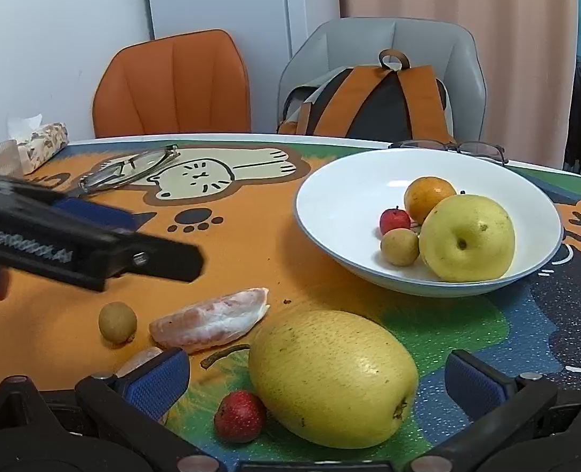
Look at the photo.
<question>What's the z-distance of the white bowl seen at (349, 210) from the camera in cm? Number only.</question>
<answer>32.4</answer>
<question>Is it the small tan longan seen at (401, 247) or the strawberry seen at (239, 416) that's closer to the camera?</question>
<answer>strawberry</answer>
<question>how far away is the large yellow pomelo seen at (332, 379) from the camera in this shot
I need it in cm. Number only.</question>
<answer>14.2</answer>
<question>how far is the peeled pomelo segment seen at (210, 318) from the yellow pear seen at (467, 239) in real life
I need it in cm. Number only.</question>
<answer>15.2</answer>
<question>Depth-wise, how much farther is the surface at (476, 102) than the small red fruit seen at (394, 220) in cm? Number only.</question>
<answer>38.6</answer>
